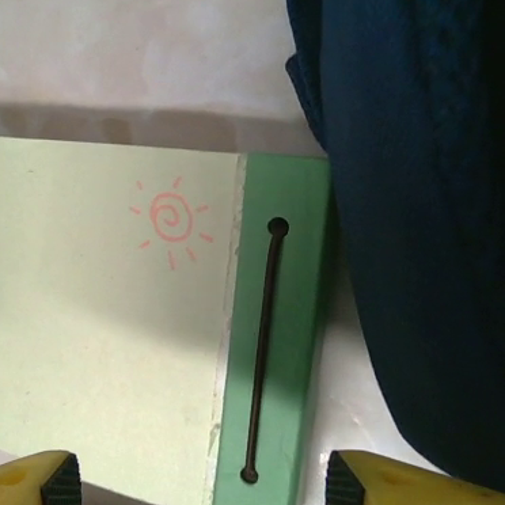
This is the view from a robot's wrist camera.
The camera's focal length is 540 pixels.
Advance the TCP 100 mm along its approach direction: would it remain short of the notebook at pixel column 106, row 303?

no

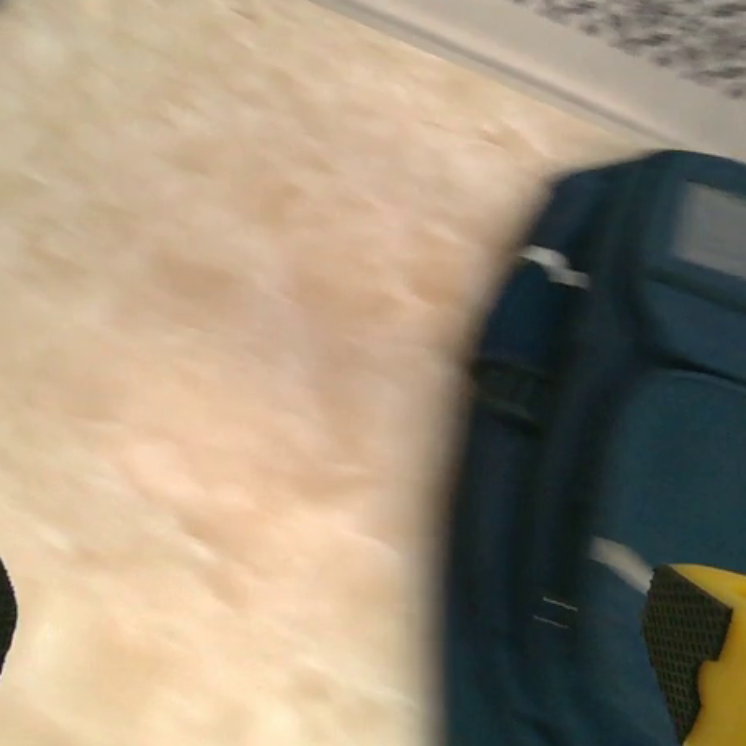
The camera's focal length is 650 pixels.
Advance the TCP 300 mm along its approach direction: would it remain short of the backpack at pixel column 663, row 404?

no

